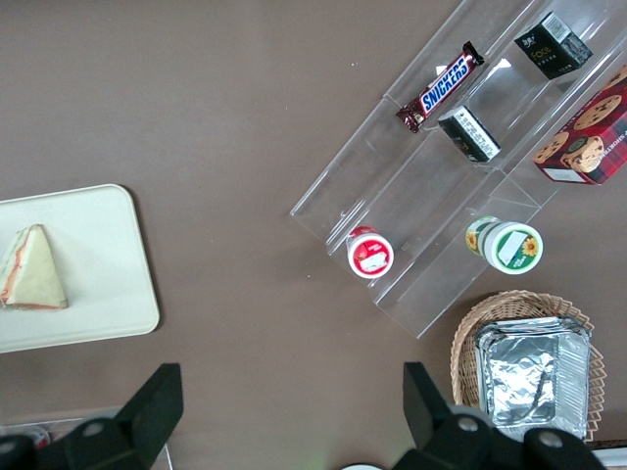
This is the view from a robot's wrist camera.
Input: For this image, determine the depth of the spot at (544, 194). (in inches) Digits only.
Output: 22.1
Input: Find any tray. Give the pixel, then the depth in inches.
Output: (109, 265), 24.6 inches
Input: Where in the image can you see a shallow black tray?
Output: Not in view
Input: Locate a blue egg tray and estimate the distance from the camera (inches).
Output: Blue egg tray not found
